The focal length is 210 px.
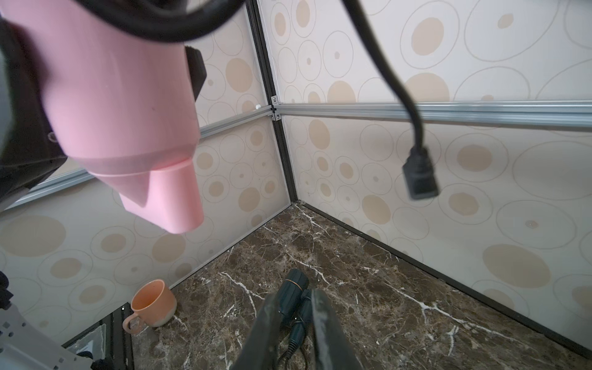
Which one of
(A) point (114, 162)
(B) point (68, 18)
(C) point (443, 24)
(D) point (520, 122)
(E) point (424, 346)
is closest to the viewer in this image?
(B) point (68, 18)

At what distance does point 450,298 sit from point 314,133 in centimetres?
59.8

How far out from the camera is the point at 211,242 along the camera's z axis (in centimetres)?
84.0

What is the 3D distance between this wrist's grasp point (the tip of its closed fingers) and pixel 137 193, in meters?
0.100

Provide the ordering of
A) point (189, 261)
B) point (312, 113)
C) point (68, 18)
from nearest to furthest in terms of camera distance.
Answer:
point (68, 18) → point (312, 113) → point (189, 261)

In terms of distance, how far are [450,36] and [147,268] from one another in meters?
1.007

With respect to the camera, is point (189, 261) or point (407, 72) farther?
point (189, 261)

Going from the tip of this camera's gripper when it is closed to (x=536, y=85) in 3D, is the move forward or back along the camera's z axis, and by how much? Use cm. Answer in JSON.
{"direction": "forward", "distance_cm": 23.4}

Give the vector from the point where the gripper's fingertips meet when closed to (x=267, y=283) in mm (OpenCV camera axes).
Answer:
(-88, 244, 562)

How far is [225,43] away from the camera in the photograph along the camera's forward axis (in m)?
0.703

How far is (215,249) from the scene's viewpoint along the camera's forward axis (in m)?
0.861

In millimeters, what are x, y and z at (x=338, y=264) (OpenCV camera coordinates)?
(140, 242, 664)

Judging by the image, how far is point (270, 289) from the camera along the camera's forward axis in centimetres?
63.6

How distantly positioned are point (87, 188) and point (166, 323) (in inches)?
16.54

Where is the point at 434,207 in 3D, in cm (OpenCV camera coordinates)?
(36.9, 5.9, 54.6)

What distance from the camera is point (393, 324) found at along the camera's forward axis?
496 mm

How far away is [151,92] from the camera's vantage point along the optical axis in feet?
0.304

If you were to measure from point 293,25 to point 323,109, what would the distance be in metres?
0.256

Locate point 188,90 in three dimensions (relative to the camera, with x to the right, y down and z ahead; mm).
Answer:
(-57, -46, 110)

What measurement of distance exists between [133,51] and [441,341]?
2.134ft

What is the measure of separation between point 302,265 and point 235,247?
294mm

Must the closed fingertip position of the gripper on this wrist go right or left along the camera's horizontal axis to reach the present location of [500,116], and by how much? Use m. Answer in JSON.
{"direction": "right", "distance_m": 0.352}

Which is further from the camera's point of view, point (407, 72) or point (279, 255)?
point (279, 255)

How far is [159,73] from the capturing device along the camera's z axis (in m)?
0.093

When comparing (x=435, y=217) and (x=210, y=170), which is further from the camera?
(x=210, y=170)

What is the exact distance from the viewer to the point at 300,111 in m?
0.734

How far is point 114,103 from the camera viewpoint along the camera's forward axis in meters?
0.087
